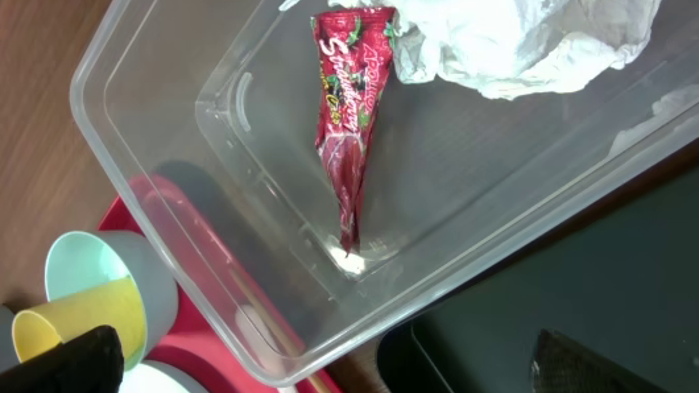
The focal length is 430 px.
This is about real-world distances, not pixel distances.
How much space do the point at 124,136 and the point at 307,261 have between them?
0.139m

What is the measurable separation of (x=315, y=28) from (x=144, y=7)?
0.088 metres

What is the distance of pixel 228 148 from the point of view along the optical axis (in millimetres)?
298

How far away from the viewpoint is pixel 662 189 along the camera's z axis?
0.205 m

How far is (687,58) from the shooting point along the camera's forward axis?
0.192 m

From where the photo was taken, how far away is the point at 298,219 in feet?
0.941

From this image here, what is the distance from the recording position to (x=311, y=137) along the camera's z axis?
270mm

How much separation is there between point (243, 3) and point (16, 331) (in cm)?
28.3

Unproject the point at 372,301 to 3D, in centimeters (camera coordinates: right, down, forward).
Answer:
(1.4, 6.6, 27.0)

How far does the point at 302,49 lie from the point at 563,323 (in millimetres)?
215

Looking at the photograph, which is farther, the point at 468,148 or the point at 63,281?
the point at 63,281

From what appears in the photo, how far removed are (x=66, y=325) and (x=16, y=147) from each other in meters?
0.238

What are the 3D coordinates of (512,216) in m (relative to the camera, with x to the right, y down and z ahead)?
(0.086, 0.011, 0.232)

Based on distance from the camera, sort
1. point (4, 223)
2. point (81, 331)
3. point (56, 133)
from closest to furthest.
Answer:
point (81, 331)
point (56, 133)
point (4, 223)

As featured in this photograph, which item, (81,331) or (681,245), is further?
(81,331)

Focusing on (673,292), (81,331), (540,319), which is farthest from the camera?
(81,331)

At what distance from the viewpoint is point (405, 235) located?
25.9 cm

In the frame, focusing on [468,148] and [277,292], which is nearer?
[468,148]

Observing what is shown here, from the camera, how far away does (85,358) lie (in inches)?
3.11

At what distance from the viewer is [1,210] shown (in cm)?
43.9

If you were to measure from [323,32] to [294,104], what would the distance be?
0.178ft

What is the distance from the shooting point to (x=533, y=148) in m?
0.223

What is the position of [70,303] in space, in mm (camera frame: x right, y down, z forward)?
(-196, 76, 288)
